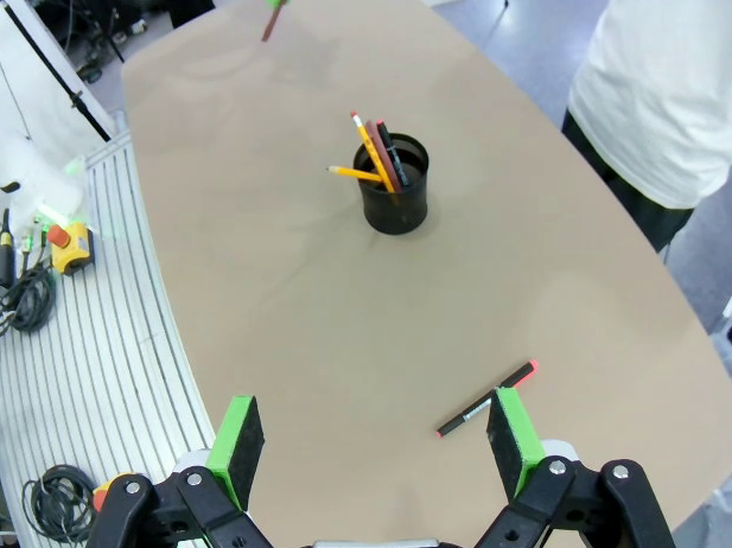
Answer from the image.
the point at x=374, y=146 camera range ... 19 in.
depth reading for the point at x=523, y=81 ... 73 in.
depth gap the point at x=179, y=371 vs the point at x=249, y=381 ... 6 in.
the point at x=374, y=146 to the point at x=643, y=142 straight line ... 18 in.
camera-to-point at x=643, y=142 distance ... 22 in.
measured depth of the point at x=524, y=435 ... 4 in.
